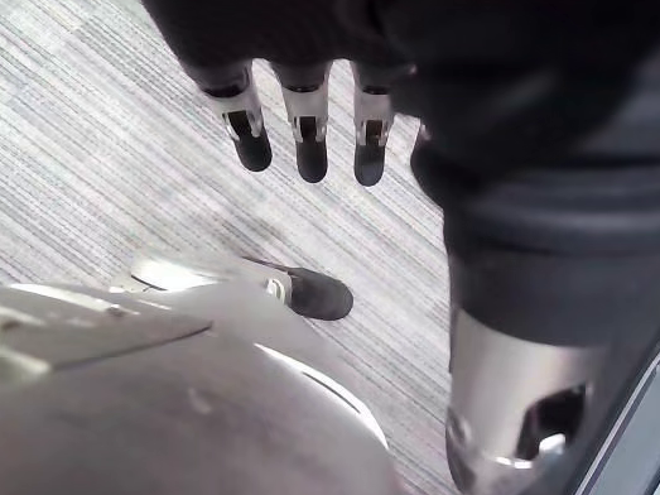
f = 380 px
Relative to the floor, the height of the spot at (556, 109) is 522 mm.
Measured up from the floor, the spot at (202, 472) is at 487 mm.
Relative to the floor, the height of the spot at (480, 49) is 521 mm.
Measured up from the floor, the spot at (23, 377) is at 481 mm.
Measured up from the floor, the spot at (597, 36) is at 528 mm.
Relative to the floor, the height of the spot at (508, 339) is 496 mm.
